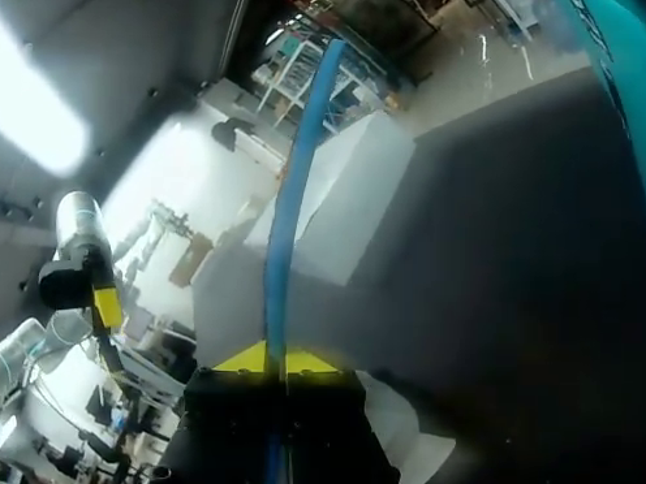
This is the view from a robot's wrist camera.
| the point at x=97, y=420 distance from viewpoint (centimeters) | 251.9 |
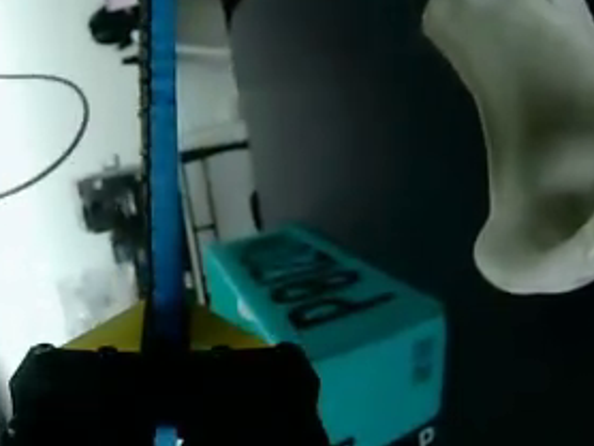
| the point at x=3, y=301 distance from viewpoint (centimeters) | 286.9 |
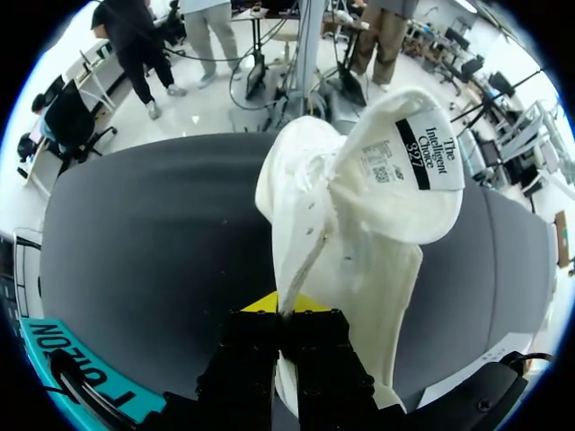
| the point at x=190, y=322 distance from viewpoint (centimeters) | 17.5 |
